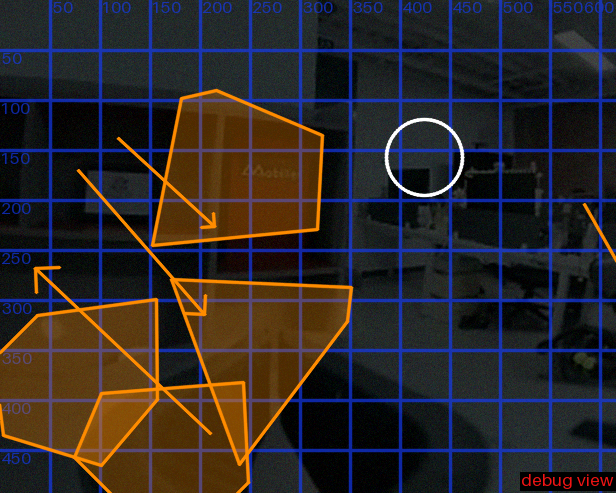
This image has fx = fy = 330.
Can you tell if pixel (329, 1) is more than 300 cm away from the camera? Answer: No.
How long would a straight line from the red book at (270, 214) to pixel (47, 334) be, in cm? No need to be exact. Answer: Around 53 cm.
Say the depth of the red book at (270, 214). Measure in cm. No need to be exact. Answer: Around 67 cm.
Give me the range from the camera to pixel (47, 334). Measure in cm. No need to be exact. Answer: Around 57 cm.
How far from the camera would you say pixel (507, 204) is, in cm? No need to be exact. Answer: Around 232 cm.
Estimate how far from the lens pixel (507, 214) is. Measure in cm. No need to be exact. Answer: Around 227 cm.
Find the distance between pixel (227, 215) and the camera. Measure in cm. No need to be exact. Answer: Around 64 cm.
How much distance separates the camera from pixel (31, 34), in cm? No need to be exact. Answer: Around 43 cm.
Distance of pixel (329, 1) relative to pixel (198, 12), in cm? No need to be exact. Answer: Around 219 cm.
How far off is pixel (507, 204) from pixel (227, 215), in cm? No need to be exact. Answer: Around 237 cm.
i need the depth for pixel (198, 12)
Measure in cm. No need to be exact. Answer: Around 56 cm.
